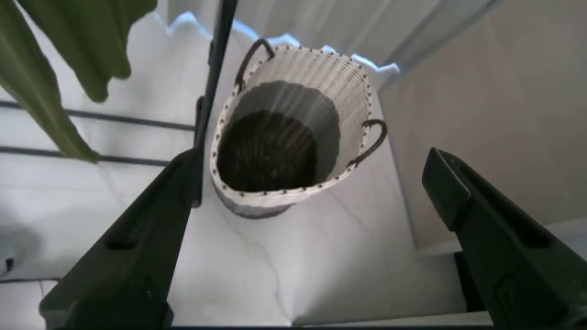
deeper object, point [459, 306] vs point [324, 307]: point [459, 306]
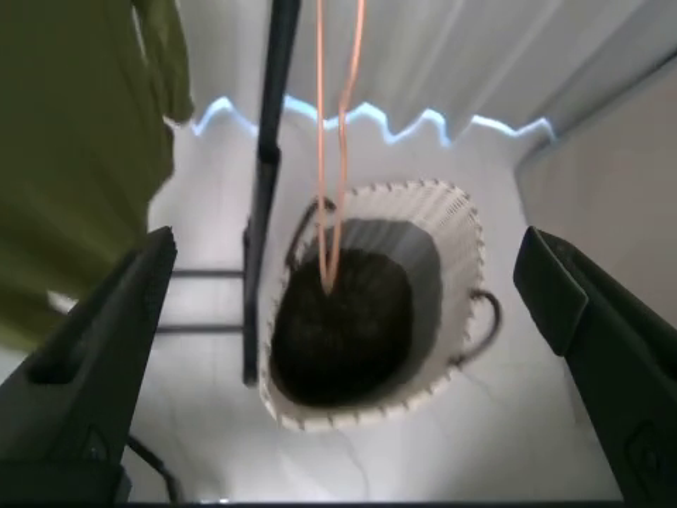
deeper object, point [45, 316] vs point [566, 155]: point [566, 155]
